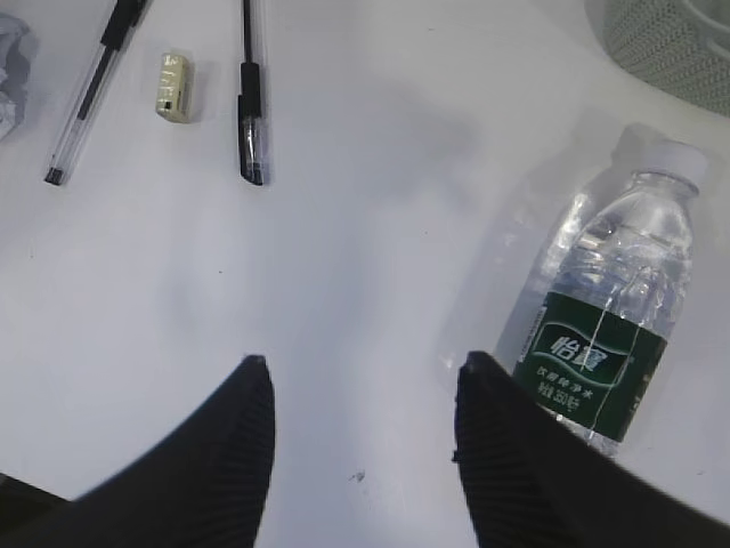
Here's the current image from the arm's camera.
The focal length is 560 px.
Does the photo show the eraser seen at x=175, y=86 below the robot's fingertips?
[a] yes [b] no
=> [b] no
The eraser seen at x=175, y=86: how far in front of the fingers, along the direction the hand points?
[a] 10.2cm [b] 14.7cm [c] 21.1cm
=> [c] 21.1cm
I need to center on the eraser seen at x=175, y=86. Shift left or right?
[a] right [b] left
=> [b] left
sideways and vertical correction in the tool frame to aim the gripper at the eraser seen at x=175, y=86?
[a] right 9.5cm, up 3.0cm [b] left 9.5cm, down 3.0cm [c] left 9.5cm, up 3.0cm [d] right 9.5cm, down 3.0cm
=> [c] left 9.5cm, up 3.0cm
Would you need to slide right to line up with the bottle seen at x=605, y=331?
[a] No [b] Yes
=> [b] Yes
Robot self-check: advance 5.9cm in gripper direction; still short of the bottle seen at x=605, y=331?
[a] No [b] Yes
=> [b] Yes
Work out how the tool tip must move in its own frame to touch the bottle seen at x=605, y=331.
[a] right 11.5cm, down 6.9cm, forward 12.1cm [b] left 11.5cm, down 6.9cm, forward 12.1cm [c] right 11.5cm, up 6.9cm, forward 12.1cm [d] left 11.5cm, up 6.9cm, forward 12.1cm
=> [a] right 11.5cm, down 6.9cm, forward 12.1cm
